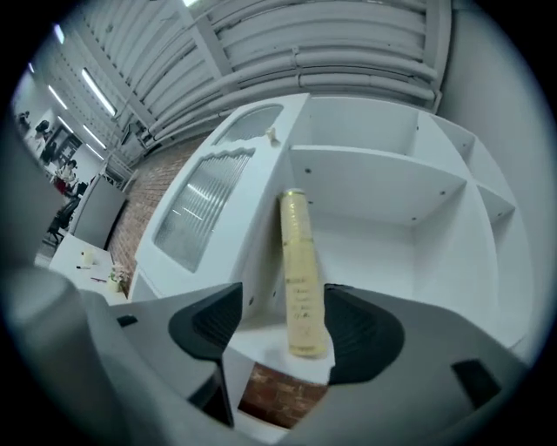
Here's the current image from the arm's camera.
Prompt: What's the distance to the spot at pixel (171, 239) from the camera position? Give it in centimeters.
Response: It's 20.3 centimeters away.

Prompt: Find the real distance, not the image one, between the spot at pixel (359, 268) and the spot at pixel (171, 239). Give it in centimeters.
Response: They're about 45.2 centimeters apart.

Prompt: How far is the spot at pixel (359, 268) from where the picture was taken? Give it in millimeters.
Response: Maybe 322 millimeters.

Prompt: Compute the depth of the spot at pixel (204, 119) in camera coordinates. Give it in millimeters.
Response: That's 1083 millimeters.

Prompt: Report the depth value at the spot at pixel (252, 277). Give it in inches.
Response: I'd say 6.8 inches.

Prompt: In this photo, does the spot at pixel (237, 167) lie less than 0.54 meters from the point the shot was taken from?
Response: yes

